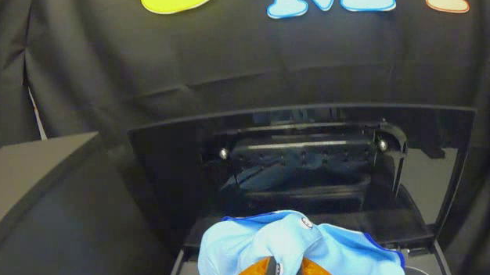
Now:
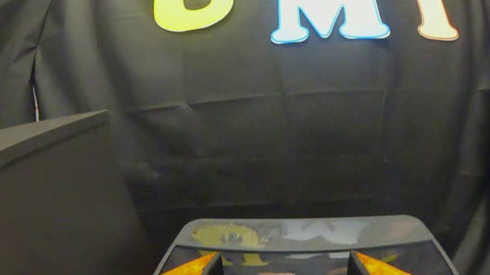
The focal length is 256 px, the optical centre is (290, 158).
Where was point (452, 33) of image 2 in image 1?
[462, 5]
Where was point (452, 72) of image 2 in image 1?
[462, 44]
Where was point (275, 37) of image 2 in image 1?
[272, 11]
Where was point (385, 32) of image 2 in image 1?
[390, 4]
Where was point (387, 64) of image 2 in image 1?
[393, 37]
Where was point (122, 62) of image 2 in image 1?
[114, 51]
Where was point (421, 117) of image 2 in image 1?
[429, 91]
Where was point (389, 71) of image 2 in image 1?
[396, 44]
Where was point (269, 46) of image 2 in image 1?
[266, 21]
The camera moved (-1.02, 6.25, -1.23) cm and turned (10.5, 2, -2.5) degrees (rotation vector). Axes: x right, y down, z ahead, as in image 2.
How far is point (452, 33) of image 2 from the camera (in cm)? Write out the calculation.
In image 1: (462, 5)
Lens distortion: too large to triangulate
Depth by eye ≈ 63.8 cm
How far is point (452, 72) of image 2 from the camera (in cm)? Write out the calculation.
In image 1: (462, 44)
Lens distortion: too large to triangulate
Depth by eye ≈ 68.1 cm
